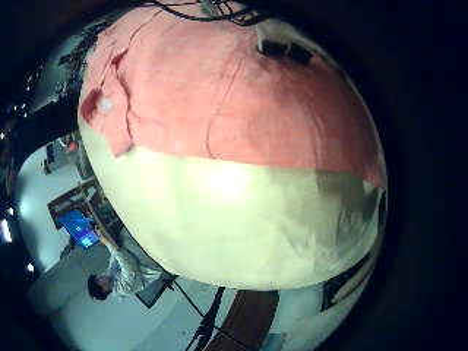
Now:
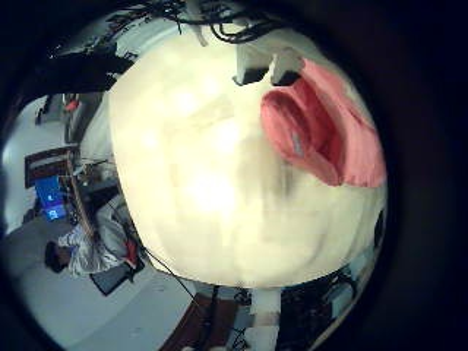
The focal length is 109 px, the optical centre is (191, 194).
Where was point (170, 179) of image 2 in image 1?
[111, 160]
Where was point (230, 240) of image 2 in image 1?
[185, 211]
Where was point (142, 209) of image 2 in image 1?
[118, 206]
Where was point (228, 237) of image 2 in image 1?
[180, 206]
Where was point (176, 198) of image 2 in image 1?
[120, 177]
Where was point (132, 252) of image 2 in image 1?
hidden
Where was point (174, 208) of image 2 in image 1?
[125, 190]
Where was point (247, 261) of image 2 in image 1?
[237, 247]
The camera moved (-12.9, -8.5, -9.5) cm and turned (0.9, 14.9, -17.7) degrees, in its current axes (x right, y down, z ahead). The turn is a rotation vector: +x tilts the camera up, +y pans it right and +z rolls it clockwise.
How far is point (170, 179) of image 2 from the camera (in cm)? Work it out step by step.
Match in image 1: (111, 160)
Lens distortion: too large to triangulate
Estimated depth: about 23.7 cm
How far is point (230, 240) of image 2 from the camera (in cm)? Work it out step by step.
Match in image 1: (185, 211)
Lens distortion: small
Without the rotation = (185, 211) rotated by (-0.9, -14.9, 17.7) degrees = (150, 206)
Disparity in x = 150 - 230 = -80 px
Pixels from centre = 150 - 191 = -41 px
Depth = (focal length * move right - pixels from centre * move ahead) / disparity = (109 * (-12.9) - (-41) * (-9.5)) / (-80) = (-1406.1 - 389.5) / (-80) = -1795.6 / (-80) = 22.4 cm
